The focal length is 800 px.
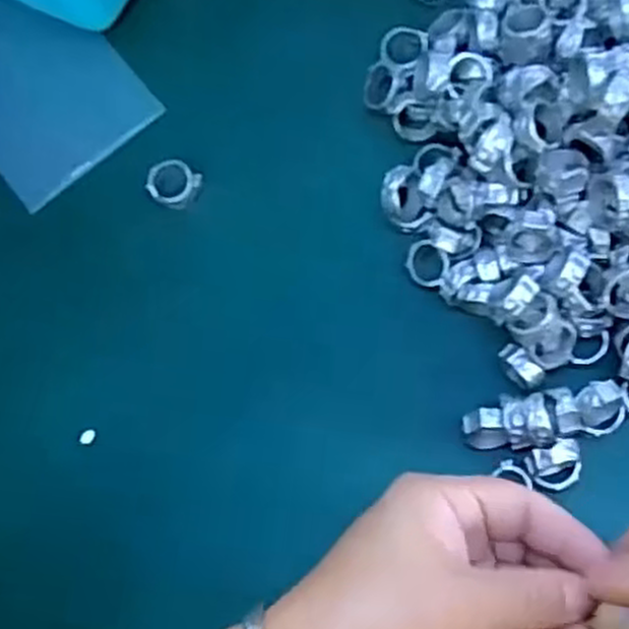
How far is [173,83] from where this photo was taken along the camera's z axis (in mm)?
428

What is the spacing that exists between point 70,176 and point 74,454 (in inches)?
5.26

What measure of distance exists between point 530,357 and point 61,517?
0.728 ft

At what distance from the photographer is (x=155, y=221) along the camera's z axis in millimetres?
404

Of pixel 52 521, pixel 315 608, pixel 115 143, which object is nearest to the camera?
pixel 315 608

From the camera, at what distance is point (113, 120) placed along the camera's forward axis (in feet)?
1.397

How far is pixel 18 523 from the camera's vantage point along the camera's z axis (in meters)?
0.378

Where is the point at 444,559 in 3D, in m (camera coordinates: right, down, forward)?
(0.041, 0.078, 0.244)

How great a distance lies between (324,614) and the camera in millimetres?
238

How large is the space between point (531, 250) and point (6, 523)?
26.2 centimetres

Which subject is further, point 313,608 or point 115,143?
point 115,143

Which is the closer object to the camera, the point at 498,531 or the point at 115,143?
the point at 498,531

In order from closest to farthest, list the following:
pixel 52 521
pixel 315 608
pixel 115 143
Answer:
pixel 315 608 → pixel 52 521 → pixel 115 143

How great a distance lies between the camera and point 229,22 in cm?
44.1

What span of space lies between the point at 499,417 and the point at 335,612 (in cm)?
11.7

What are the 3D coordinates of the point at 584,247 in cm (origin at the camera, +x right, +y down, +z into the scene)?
(11.3, -2.8, 32.8)

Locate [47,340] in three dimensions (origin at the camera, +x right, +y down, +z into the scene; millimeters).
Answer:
(-120, 15, 402)

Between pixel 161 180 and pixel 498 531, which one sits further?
pixel 161 180

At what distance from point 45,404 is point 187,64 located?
17.7 cm

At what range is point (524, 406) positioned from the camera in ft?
1.027

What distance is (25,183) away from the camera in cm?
42.4

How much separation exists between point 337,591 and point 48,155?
0.274m

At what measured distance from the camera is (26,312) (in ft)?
1.340
